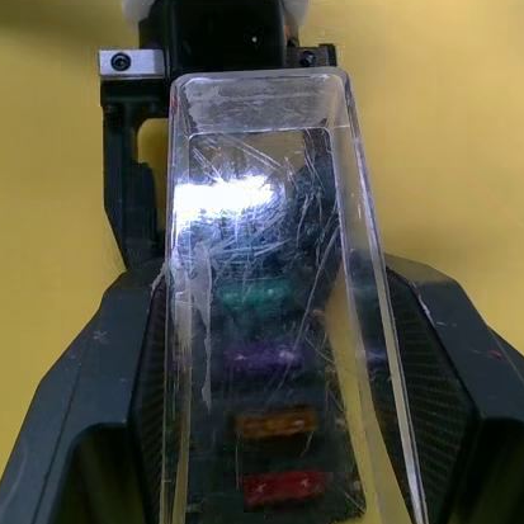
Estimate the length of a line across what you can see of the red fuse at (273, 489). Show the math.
Actual size: about 1.4 cm
Opposite edges: (244, 493), (325, 484)
Size in pixels = sqrt((325 - 244)^2 + (493 - 484)^2) = 81 px
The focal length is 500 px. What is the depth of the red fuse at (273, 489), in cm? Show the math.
Depth = focal length * actual size / size in pixels = 500 * 1.4 / 81 = 8.6 cm
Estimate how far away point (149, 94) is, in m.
0.147
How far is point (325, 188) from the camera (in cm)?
10.4
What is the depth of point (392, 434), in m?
0.076
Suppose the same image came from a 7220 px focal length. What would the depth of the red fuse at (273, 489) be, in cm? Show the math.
Depth = focal length * actual size / size in pixels = 7220 * 1.4 / 81 = 124.8 cm
